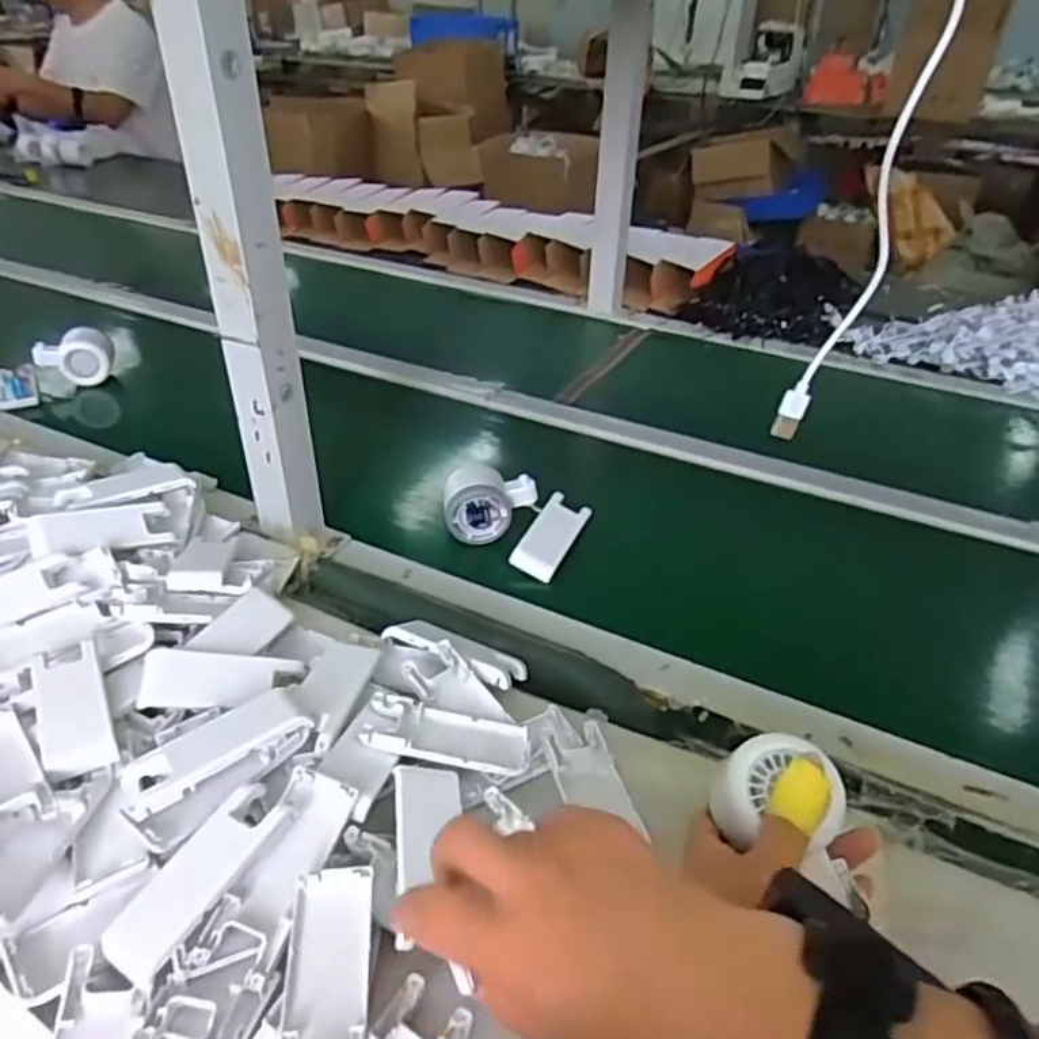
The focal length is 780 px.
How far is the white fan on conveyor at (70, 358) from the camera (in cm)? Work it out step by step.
Edge pixels: (32, 357), (115, 357)
Actual size ≈ 10.1 cm
Size in the image = 115 − 32 = 83 px
Distance from the camera = focal length × actual size ÷ size in the image = 780 × 10.1 ÷ 83 = 94.9 cm
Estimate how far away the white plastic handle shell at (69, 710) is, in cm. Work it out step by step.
Edge pixels: (56, 651), (83, 775)
Actual size ≈ 7.8 cm
Size in the image = √((83 − 56)² + (775 − 651)²) = 127 px
Distance from the camera = focal length × actual size ÷ size in the image = 780 × 7.8 ÷ 127 = 47.9 cm
